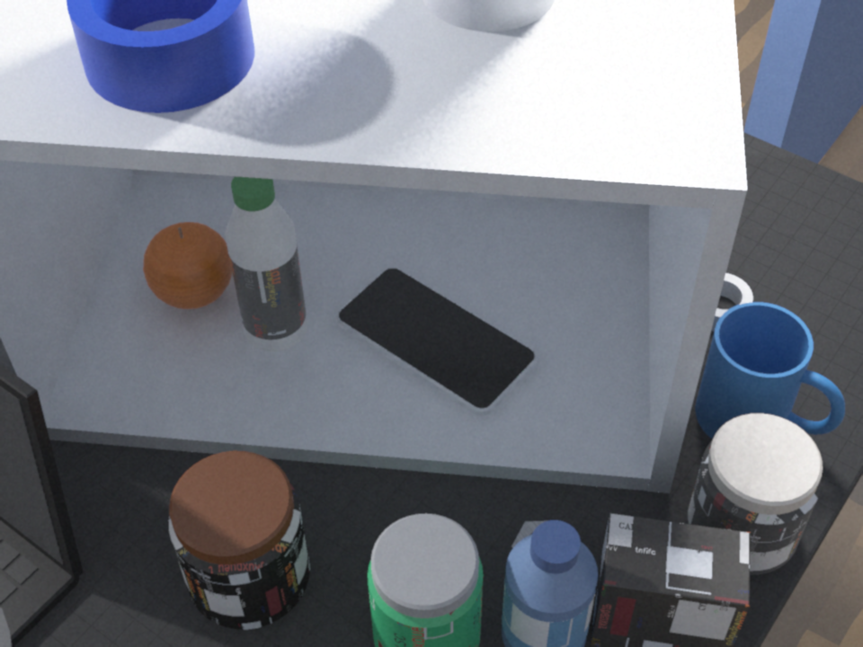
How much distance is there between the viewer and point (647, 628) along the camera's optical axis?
2.691 feet

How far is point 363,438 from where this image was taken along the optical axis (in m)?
0.945

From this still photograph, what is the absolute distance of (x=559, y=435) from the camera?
94.5cm

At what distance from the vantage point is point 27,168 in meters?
0.894

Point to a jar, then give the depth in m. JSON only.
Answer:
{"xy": [425, 585], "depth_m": 0.765}

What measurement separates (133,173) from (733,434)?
0.586 metres

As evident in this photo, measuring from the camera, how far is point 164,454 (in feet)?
3.140

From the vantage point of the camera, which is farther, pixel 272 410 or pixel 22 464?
pixel 272 410

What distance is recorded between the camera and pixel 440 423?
95.3cm

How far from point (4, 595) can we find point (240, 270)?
281 millimetres

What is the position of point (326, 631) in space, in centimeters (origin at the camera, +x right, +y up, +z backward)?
(-7.2, -21.1, -86.3)

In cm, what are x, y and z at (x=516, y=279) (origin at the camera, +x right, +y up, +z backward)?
(7.1, 3.7, -104.5)

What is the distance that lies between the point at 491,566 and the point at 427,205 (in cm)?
34.8

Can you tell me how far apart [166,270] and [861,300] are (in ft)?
1.866

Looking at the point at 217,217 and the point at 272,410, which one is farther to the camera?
the point at 217,217

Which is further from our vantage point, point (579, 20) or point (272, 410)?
point (272, 410)

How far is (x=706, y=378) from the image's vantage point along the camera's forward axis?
93.7 centimetres

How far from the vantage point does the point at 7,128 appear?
0.729 meters
